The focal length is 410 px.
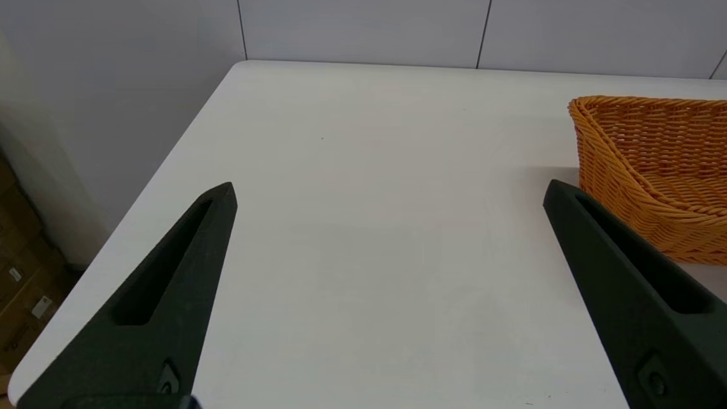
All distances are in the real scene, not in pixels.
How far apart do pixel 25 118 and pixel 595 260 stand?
1.02m

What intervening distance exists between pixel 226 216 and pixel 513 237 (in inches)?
13.41

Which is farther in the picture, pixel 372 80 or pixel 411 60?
pixel 411 60

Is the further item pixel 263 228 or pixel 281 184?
pixel 281 184

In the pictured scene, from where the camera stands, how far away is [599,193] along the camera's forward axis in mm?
393

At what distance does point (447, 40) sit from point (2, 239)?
103.8 cm

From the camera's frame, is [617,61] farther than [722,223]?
Yes

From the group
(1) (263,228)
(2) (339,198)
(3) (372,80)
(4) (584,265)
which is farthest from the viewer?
(3) (372,80)

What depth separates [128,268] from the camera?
34.4cm

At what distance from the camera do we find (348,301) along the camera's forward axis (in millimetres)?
331

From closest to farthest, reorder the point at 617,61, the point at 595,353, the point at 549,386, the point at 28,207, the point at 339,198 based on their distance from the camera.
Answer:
the point at 549,386 < the point at 595,353 < the point at 339,198 < the point at 617,61 < the point at 28,207

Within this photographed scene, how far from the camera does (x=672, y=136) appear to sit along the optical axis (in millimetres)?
455

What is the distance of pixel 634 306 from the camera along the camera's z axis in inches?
3.21

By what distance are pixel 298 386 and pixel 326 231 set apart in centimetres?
15.2

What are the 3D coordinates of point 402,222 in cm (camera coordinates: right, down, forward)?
(3.8, 1.8, 40.7)

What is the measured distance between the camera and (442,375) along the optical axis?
0.936ft

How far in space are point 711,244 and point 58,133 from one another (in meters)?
1.03

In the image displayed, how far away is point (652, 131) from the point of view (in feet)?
1.49

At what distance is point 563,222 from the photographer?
0.366ft

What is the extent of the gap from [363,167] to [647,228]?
28.1cm

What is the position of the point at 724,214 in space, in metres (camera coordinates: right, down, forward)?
(0.268, 0.007, 0.301)

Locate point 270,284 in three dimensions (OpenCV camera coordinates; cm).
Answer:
(-7.8, 6.7, 34.1)

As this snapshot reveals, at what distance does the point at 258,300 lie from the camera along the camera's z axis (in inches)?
12.95
